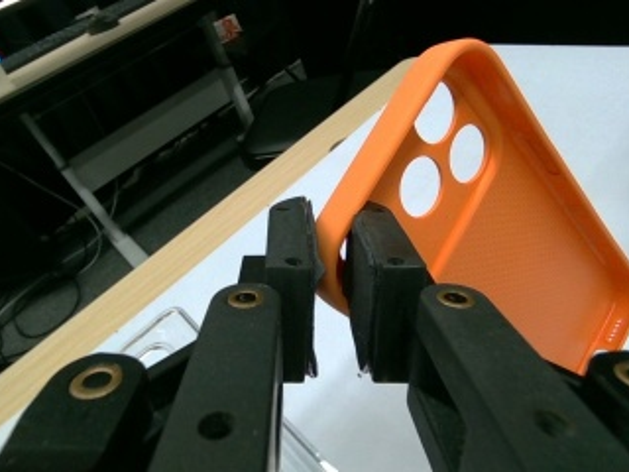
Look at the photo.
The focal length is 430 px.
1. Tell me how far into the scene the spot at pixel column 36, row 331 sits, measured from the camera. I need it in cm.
145.5 cm from the camera.
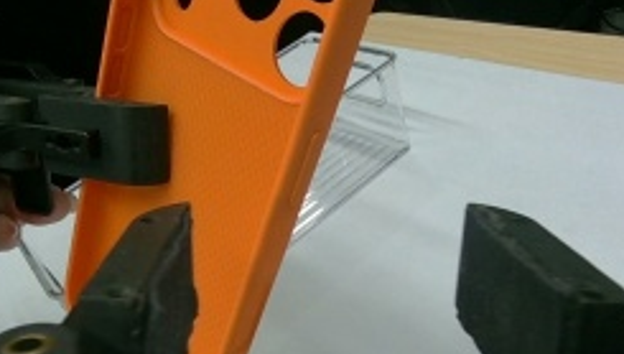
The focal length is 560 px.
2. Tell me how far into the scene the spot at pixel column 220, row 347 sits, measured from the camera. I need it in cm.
14.0 cm from the camera.
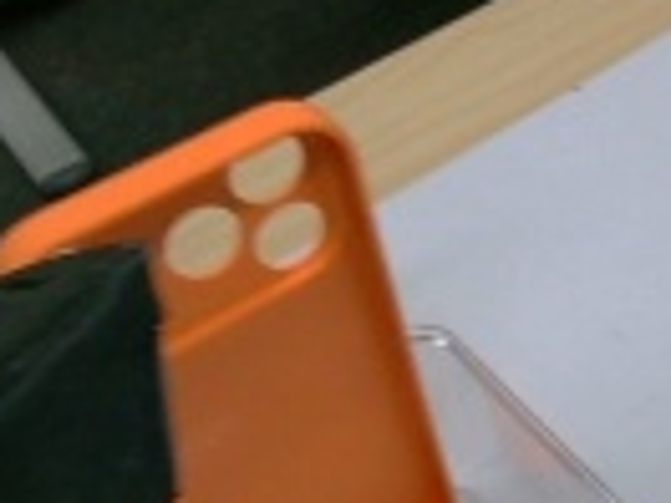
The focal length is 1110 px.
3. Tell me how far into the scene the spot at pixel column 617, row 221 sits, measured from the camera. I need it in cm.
40.4 cm from the camera.
